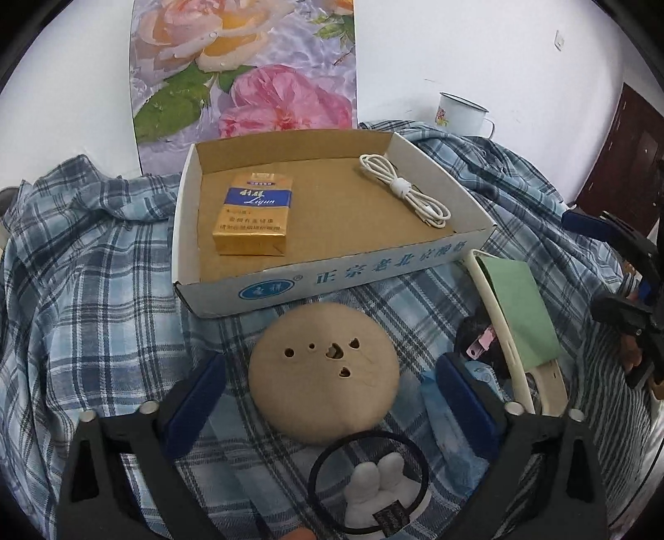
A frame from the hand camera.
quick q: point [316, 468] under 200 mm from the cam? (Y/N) Y
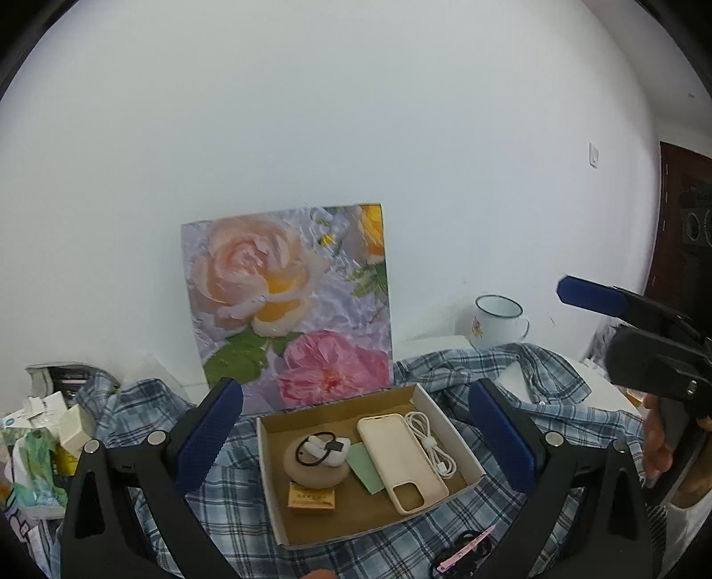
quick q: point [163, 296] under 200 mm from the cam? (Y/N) N
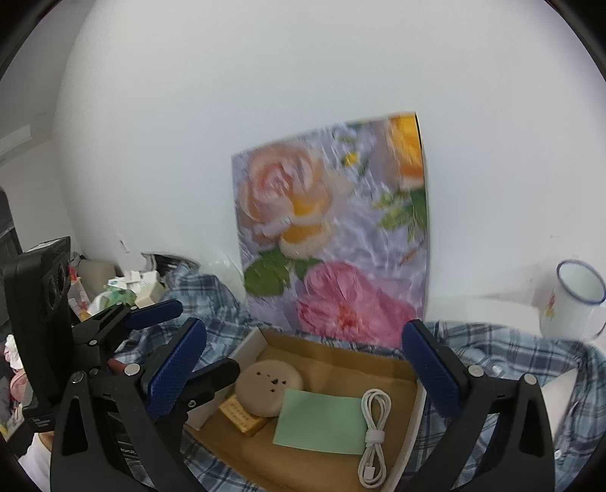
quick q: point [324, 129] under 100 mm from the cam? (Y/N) N
